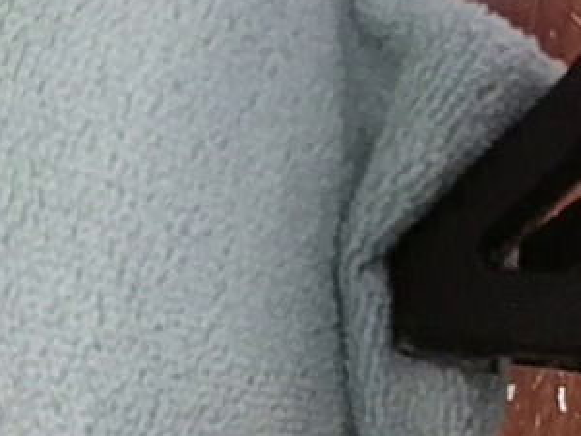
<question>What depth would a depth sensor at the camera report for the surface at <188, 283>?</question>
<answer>7.5 centimeters</answer>
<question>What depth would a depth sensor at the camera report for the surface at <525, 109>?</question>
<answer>8.6 centimeters</answer>
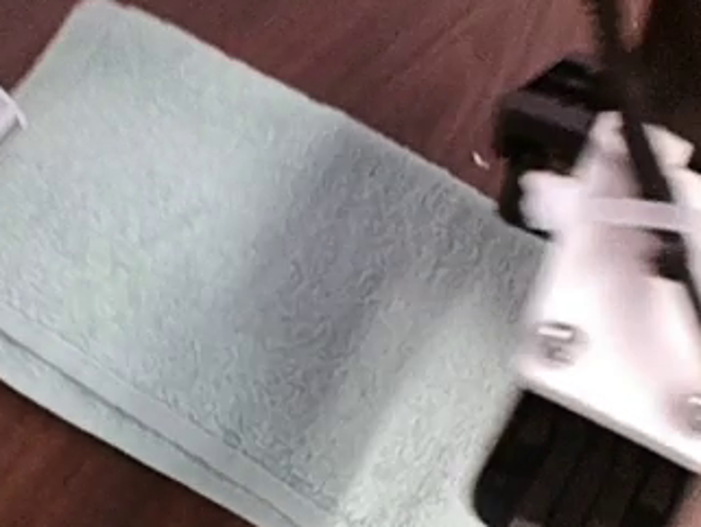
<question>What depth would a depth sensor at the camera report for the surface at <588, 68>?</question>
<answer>19.2 centimeters</answer>
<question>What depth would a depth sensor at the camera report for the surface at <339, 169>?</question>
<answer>24.5 centimeters</answer>
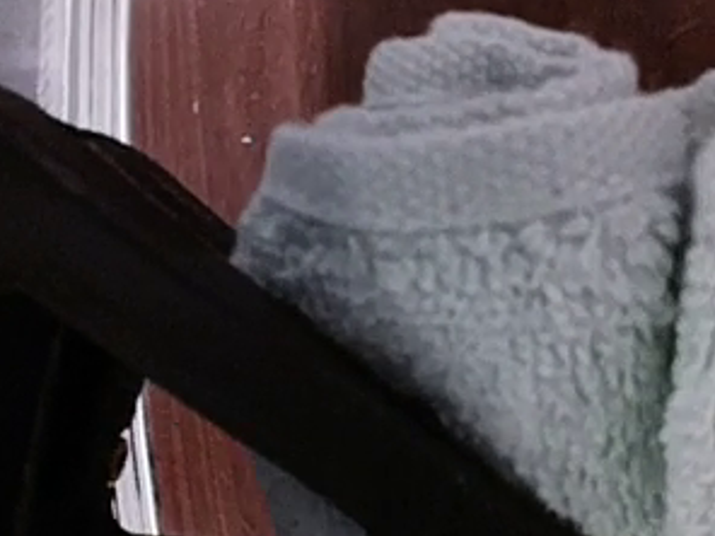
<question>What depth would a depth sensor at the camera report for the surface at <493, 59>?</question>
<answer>7.0 centimeters</answer>
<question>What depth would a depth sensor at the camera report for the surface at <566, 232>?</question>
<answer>6.2 centimeters</answer>
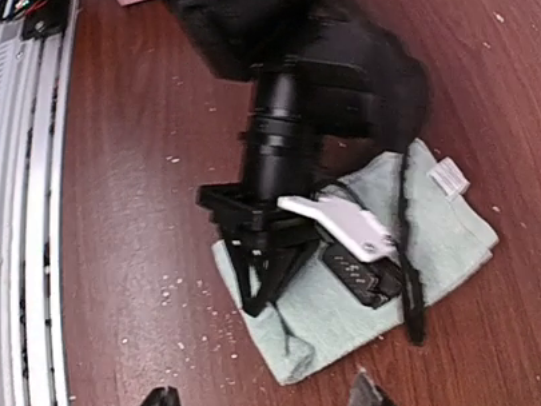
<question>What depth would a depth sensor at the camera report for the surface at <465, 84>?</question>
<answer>43.8 centimeters</answer>
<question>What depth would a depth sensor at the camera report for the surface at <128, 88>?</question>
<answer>47.0 centimeters</answer>
